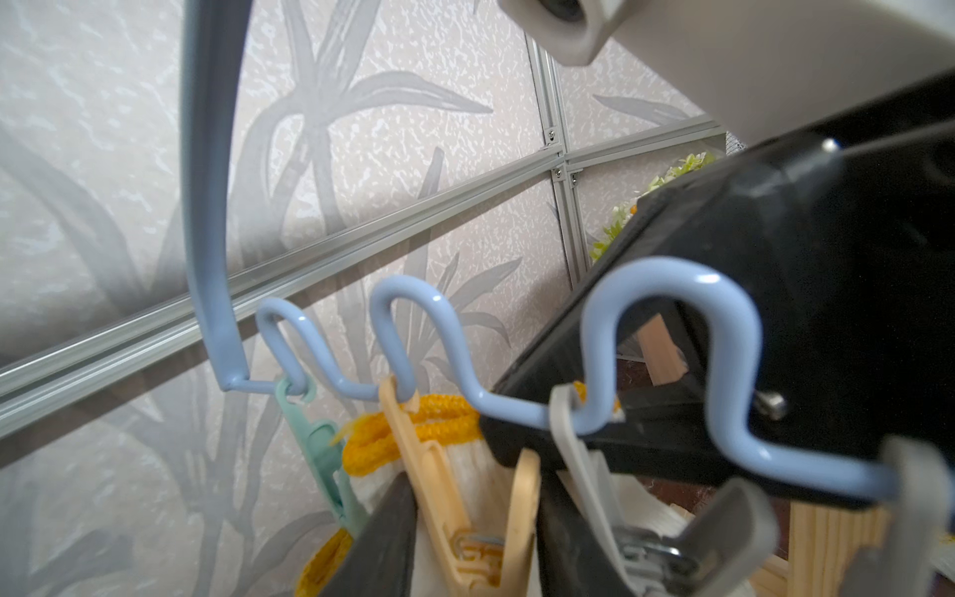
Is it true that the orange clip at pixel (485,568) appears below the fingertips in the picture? yes
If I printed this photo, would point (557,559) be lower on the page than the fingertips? yes
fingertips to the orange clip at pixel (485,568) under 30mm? yes
